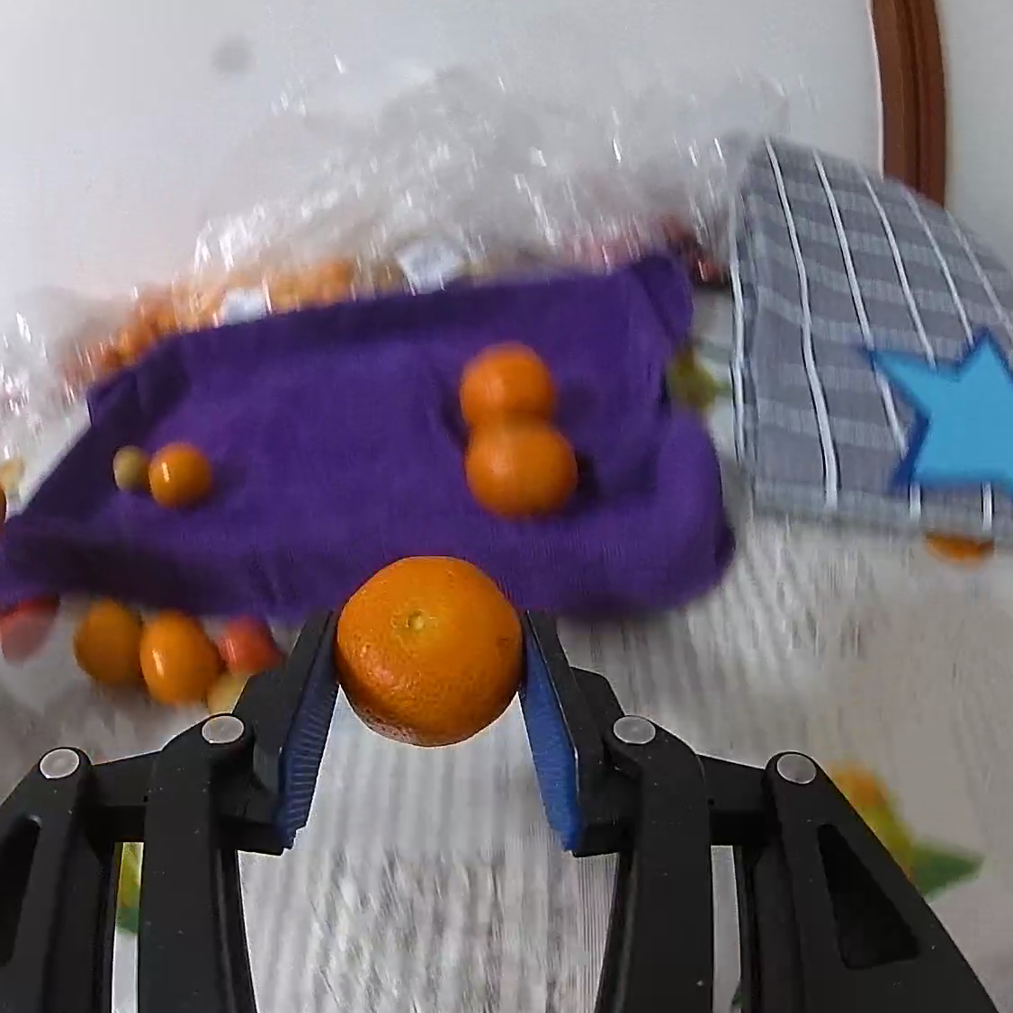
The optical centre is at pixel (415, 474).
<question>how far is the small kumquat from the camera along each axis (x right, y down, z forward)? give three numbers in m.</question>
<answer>(-0.124, -0.004, 0.261)</answer>
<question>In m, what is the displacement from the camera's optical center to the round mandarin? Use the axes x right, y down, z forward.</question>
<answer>(0.001, 0.031, 0.099)</answer>
